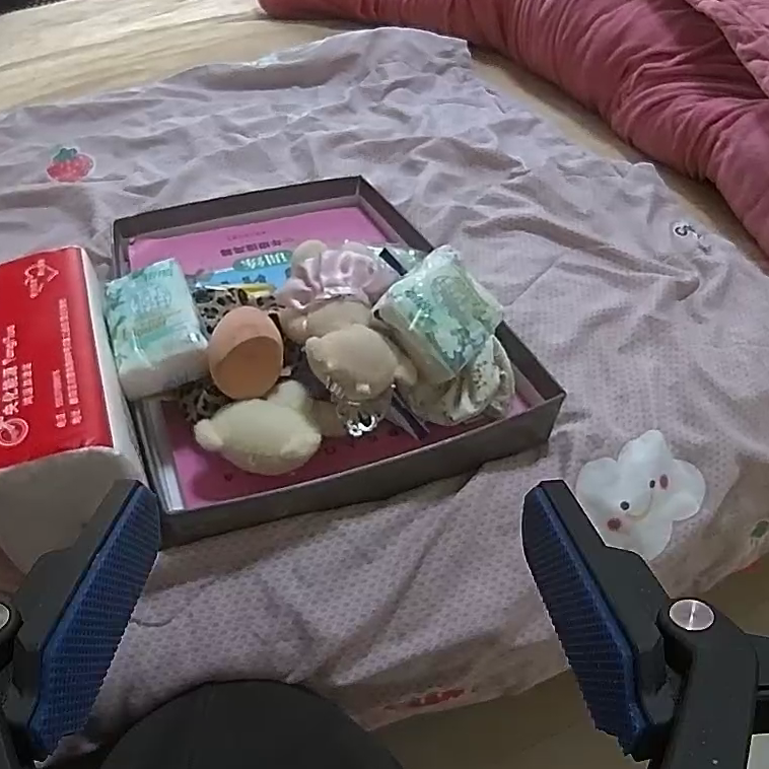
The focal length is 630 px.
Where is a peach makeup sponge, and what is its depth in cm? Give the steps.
Location: (246, 360)
Edge pixels: (237, 306), (252, 398)
Size in pixels = sqrt((252 - 237)^2 + (398 - 306)^2) = 93 px
True size ≈ 4.9 cm
Distance from the camera = focal length * true size / size in pixels = 630 * 4.9 / 93 = 33.2 cm
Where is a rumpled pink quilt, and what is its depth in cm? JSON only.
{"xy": [641, 45], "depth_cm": 63.7}
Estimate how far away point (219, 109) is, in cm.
76.2
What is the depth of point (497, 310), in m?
0.358
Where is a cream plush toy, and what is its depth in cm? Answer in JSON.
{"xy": [260, 429], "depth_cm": 30.5}
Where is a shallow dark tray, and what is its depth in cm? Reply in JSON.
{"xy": [534, 386], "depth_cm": 36.6}
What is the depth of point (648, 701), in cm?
6.7
